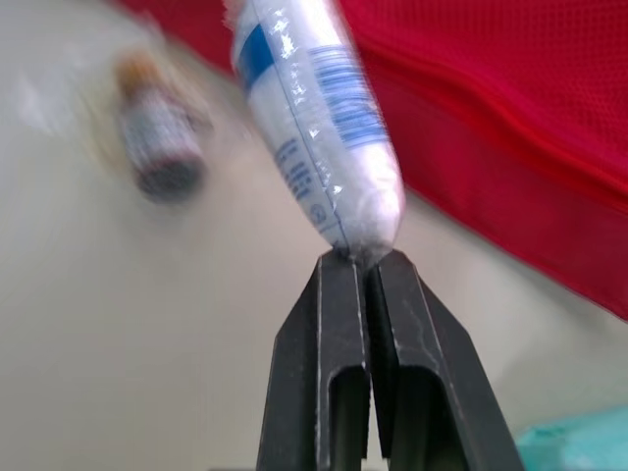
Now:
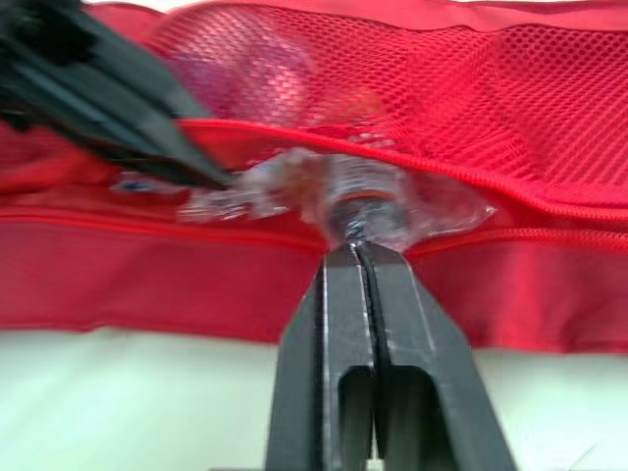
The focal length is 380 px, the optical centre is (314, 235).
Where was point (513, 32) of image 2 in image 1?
out of view
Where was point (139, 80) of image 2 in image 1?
out of view
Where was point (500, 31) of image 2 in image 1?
out of view
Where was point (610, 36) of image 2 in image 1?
out of view
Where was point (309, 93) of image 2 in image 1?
out of view
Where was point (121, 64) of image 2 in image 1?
out of view
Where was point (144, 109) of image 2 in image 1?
out of view
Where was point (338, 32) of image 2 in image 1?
out of view
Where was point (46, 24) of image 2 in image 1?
out of view
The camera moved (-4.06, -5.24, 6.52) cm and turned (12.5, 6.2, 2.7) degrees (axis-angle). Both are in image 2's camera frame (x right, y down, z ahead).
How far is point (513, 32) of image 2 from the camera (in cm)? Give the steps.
In image 1: out of view, so can't triangulate
Depth ≈ 18.2 cm
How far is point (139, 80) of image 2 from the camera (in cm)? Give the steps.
In image 1: out of view, so can't triangulate
Depth ≈ 11.0 cm
